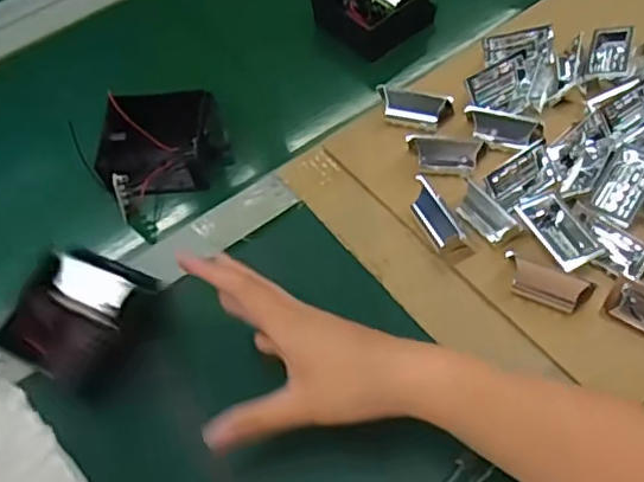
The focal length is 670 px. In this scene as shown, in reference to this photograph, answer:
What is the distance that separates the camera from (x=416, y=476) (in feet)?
1.364

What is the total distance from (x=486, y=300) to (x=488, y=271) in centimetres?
2.2

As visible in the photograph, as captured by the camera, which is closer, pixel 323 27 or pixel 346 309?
pixel 346 309

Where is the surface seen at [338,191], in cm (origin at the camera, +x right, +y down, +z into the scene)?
(1.4, -4.1, 55.0)

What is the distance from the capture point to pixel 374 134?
0.574 meters

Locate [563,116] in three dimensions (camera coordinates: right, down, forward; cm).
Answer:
(20.9, -10.7, 55.9)

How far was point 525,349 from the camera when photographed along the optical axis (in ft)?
1.488

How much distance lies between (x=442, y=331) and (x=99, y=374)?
0.803ft

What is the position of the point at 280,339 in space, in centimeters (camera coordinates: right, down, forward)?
(-2.4, 5.8, 39.2)

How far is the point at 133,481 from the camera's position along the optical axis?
1.510ft

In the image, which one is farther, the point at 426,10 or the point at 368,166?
the point at 426,10

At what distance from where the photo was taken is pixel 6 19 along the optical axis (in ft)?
2.404

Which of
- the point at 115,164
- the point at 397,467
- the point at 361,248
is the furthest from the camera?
the point at 115,164

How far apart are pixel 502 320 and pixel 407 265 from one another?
0.083m

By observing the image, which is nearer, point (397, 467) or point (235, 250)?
point (397, 467)

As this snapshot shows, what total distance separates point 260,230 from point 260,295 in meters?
0.158

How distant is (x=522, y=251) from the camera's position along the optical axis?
1.586 ft

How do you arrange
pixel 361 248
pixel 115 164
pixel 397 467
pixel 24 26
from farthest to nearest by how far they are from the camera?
1. pixel 24 26
2. pixel 115 164
3. pixel 361 248
4. pixel 397 467

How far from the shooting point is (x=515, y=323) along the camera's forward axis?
465mm

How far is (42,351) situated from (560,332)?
359 mm

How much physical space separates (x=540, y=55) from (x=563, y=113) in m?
0.062

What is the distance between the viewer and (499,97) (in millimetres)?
587

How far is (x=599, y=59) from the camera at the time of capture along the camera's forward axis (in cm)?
59.5
